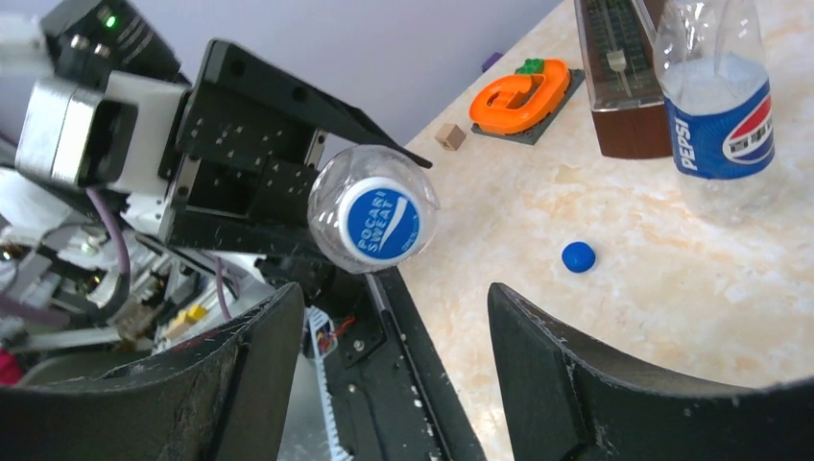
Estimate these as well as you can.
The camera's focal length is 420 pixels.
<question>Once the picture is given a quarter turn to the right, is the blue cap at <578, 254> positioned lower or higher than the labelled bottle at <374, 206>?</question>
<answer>lower</answer>
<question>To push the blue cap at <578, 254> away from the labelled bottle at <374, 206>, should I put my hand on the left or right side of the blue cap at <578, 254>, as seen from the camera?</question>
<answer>left</answer>
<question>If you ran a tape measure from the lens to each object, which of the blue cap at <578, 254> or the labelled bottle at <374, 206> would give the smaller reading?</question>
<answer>the labelled bottle</answer>
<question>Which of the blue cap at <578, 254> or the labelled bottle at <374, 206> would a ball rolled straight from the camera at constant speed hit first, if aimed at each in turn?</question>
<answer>the labelled bottle</answer>
